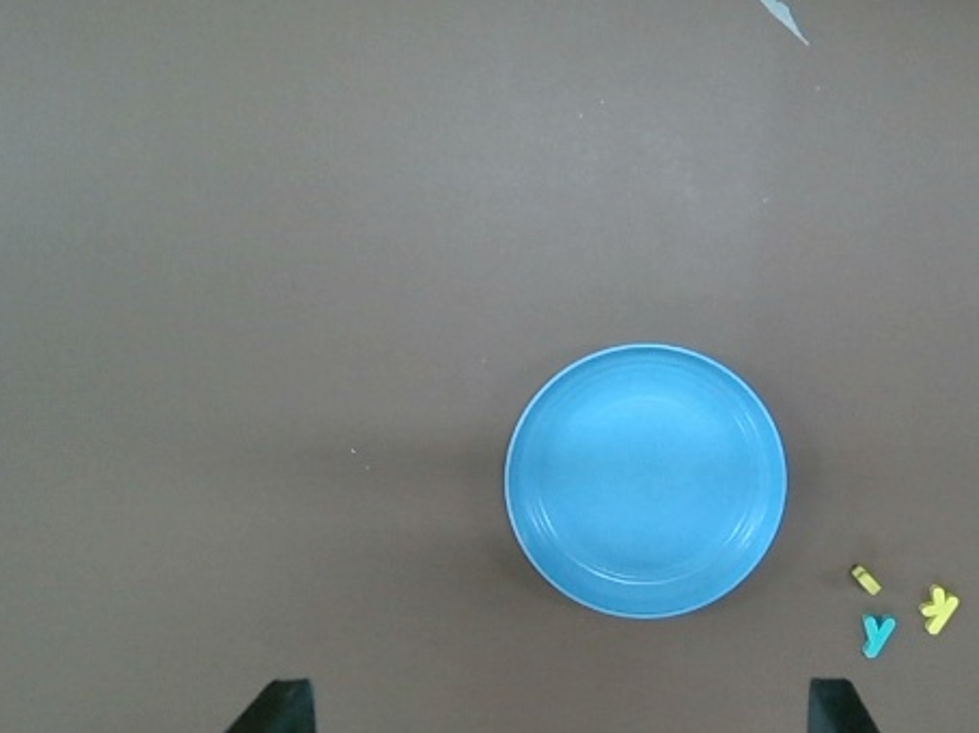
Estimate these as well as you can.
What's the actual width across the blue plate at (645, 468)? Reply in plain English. Maybe 197 mm.
